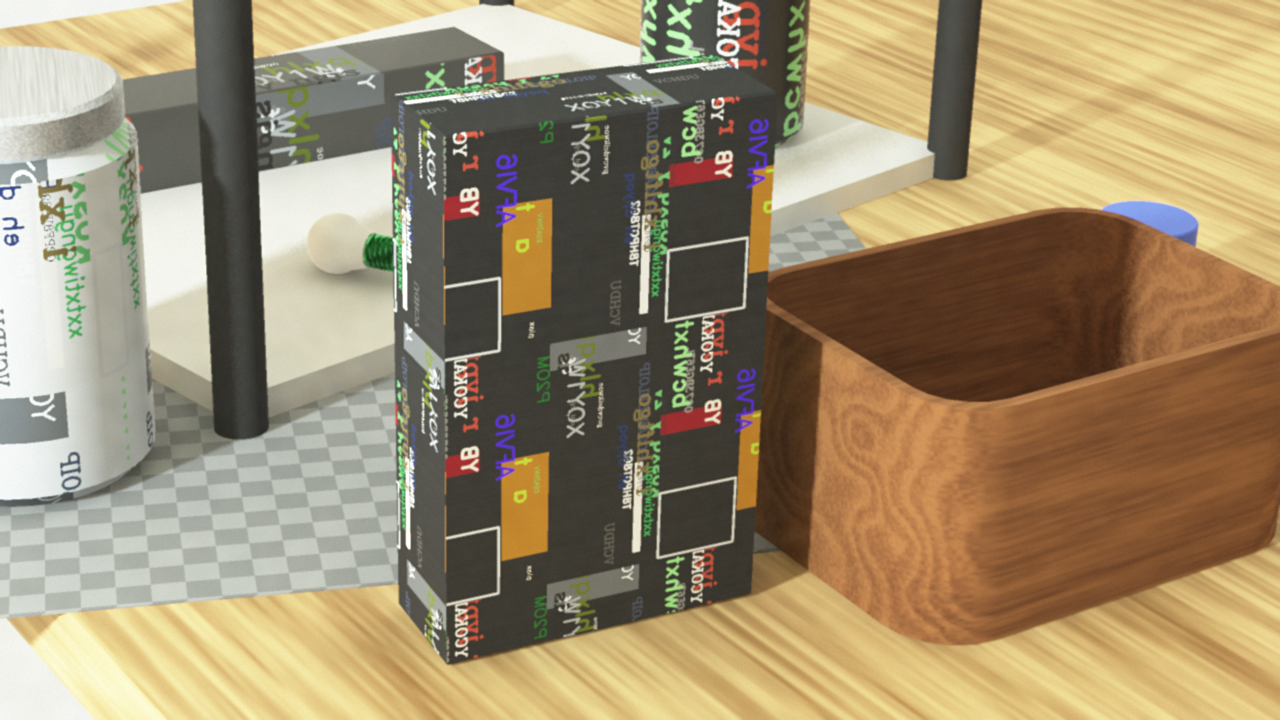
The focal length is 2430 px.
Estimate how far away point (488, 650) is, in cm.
72.7
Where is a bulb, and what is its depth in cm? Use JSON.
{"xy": [347, 245], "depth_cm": 94.9}
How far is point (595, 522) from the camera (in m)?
0.727
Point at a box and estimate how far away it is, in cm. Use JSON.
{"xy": [578, 347], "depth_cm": 70.0}
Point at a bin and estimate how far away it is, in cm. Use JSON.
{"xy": [1030, 467], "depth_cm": 72.5}
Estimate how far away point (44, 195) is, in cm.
75.9
